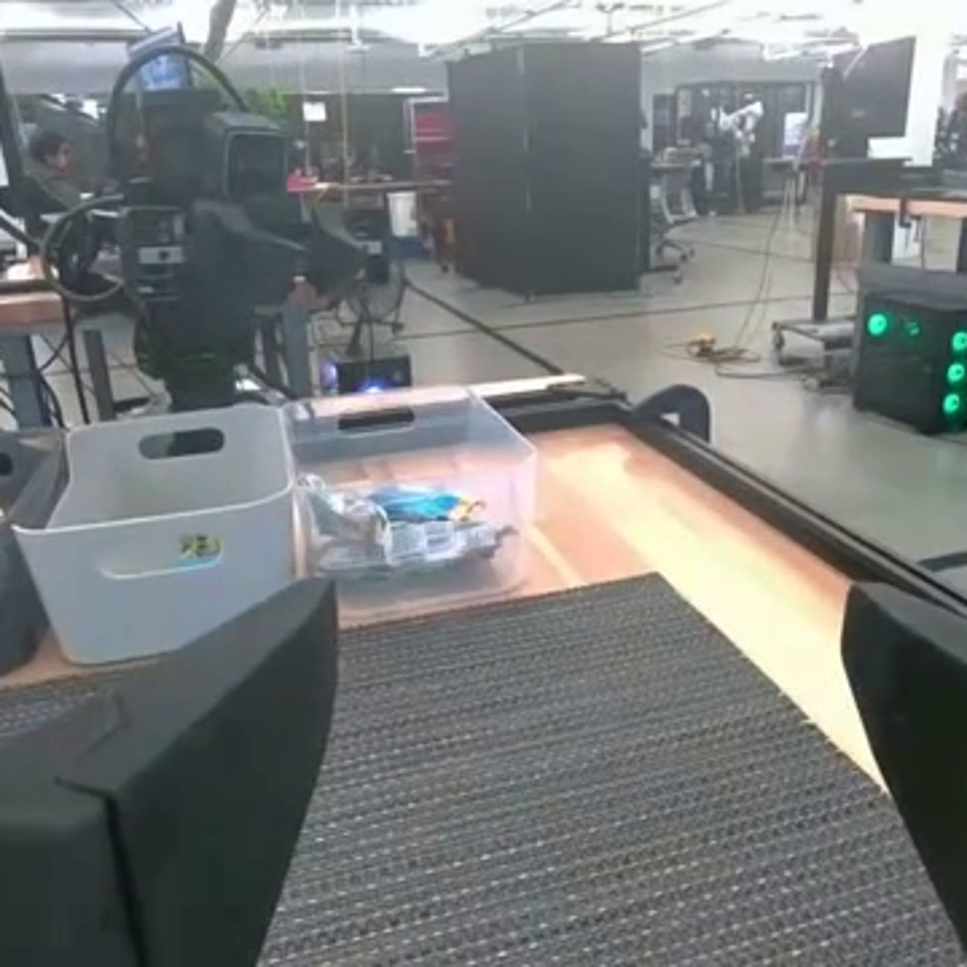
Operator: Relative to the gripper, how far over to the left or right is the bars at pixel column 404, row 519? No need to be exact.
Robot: From here, 3 in left.
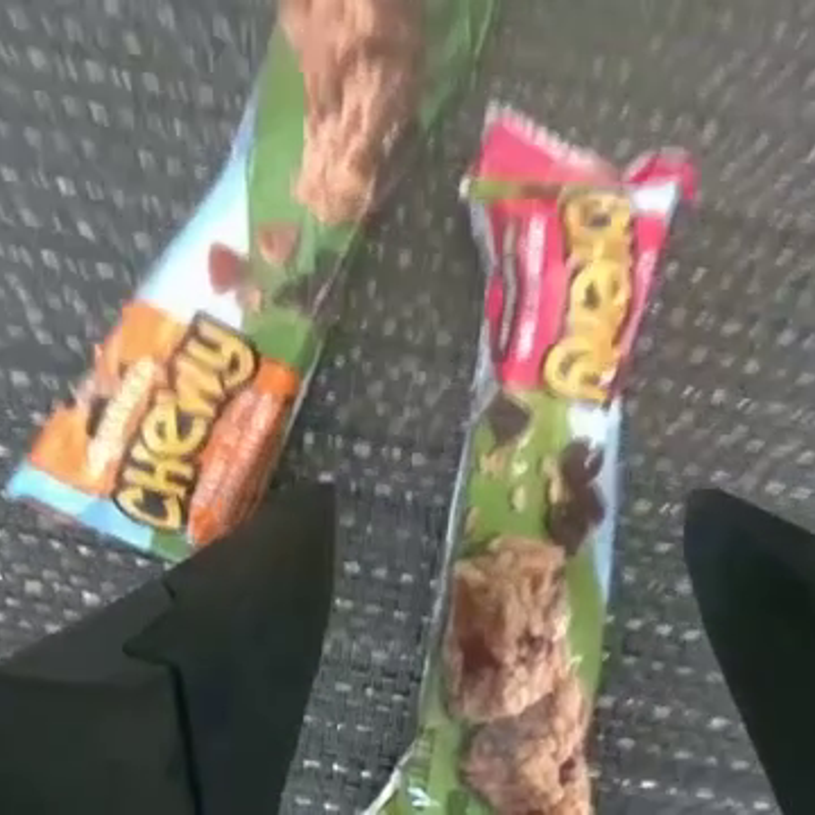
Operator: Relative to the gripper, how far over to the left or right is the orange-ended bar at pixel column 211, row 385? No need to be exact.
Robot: From here, 2 in left.
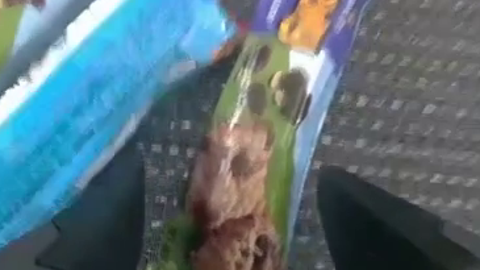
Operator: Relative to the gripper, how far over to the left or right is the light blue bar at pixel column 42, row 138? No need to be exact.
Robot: From here, 2 in left.
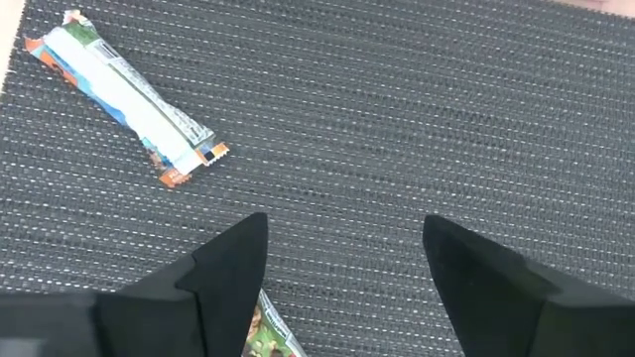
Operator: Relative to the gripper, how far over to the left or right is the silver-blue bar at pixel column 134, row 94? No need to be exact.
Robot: From here, 4 in left.
